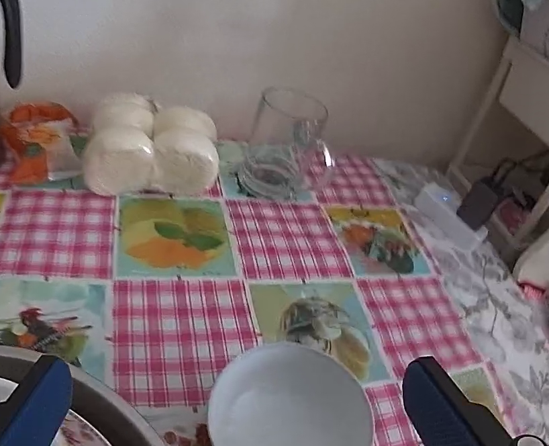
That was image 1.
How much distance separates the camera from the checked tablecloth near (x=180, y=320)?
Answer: approximately 13.2 inches
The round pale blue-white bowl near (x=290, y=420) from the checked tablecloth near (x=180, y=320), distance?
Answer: approximately 5.0 inches
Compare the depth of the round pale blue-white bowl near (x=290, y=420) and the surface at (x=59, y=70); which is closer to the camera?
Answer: the round pale blue-white bowl near (x=290, y=420)
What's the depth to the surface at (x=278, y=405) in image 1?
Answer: approximately 10.9 inches
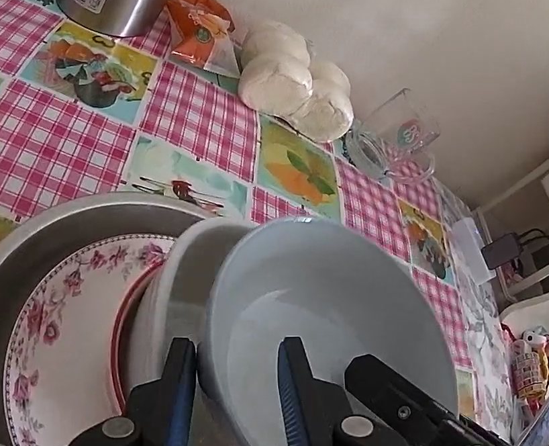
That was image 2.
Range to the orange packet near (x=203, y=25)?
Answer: approximately 16.5 inches
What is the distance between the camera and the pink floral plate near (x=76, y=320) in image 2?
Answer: approximately 7.6 inches
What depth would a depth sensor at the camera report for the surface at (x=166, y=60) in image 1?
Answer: approximately 20.1 inches
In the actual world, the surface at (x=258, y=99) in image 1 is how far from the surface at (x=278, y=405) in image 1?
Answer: approximately 17.3 inches
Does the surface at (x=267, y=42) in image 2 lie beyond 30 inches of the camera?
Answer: nope
